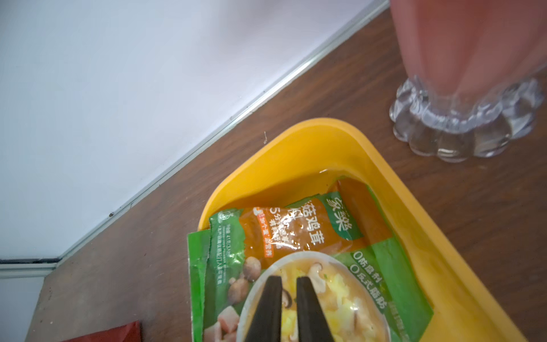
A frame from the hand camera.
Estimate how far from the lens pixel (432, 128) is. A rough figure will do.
16 cm from the camera.

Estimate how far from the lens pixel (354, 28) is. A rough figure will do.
25 cm from the camera.

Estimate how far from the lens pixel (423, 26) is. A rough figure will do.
10 cm from the camera.

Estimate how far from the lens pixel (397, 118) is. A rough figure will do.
18 cm from the camera.

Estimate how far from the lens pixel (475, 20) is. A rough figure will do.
8 cm from the camera.

